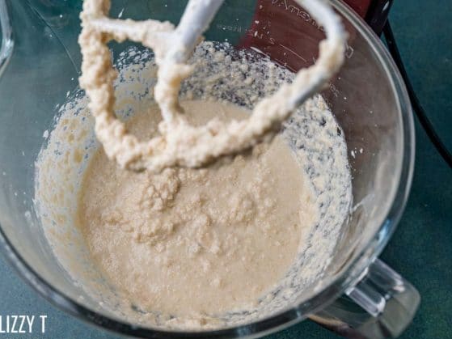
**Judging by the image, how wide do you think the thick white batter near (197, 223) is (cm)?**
12.7 centimetres

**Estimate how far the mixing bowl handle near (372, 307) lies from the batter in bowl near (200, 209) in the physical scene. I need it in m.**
0.117 metres

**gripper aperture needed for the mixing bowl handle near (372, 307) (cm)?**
2.9 centimetres

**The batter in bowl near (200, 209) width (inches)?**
6.8 inches

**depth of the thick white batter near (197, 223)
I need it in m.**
0.434 metres

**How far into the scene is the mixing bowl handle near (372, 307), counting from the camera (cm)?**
36.3 centimetres

